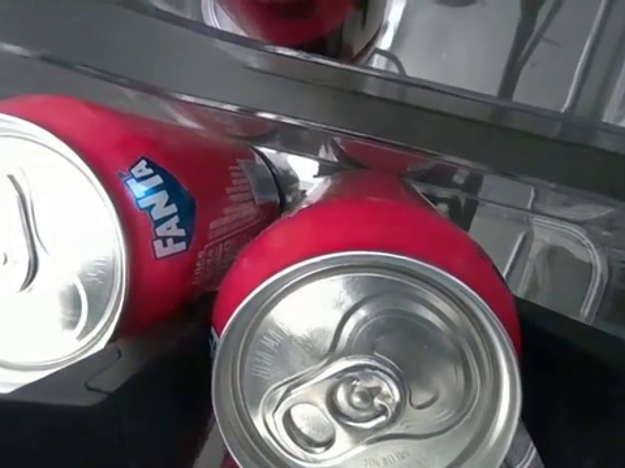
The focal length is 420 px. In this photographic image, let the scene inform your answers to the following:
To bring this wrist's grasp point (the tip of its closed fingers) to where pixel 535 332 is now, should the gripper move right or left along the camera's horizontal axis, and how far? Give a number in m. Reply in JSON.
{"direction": "right", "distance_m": 0.032}

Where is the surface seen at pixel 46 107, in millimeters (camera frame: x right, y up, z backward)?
(-49, 23, -79)

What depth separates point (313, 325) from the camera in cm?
7.0

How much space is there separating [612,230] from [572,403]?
0.494 ft

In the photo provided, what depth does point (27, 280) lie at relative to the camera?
0.247 feet

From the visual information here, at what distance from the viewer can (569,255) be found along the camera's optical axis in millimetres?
194

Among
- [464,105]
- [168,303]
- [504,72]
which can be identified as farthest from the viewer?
[504,72]

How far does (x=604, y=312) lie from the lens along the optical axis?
0.196 metres

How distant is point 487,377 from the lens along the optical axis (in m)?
0.068

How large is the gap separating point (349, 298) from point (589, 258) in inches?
6.92

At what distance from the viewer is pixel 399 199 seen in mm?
87

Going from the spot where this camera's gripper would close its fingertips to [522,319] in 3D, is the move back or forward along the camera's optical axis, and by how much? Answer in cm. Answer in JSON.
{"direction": "back", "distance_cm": 2.2}

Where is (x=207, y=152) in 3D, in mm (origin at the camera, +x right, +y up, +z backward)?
(-28, 22, -115)

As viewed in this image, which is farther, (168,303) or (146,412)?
(168,303)

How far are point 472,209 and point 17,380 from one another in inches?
7.01

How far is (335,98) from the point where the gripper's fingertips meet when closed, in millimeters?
56

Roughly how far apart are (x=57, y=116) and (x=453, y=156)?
89 millimetres

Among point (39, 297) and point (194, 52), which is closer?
point (39, 297)

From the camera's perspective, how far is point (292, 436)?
72 millimetres

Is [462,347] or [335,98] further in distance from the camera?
[335,98]

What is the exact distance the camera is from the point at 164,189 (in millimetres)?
85

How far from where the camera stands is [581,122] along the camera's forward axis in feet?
0.340

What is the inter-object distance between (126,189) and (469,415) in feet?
0.235

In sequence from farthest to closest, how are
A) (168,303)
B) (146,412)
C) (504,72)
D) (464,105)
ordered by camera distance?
(504,72) → (464,105) → (168,303) → (146,412)

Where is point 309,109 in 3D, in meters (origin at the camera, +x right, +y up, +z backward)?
(-0.001, 0.033, -0.112)

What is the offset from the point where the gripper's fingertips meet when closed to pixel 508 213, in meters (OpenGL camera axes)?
(0.078, 0.030, -0.085)

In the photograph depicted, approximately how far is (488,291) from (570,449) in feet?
0.116
